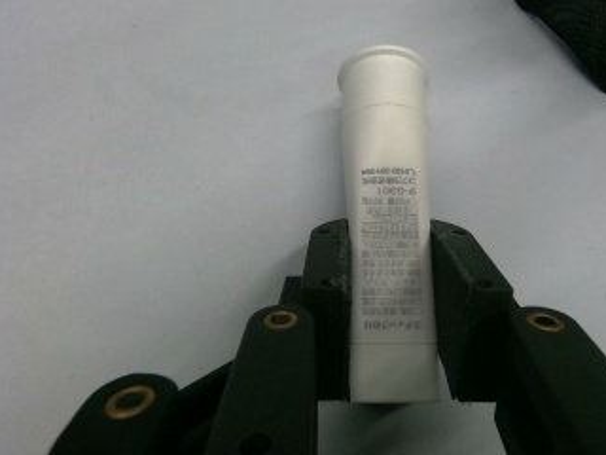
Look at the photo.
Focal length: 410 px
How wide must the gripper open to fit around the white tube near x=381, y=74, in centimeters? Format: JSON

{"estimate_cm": 1.7}

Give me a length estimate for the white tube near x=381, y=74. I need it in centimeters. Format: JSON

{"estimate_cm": 7.8}

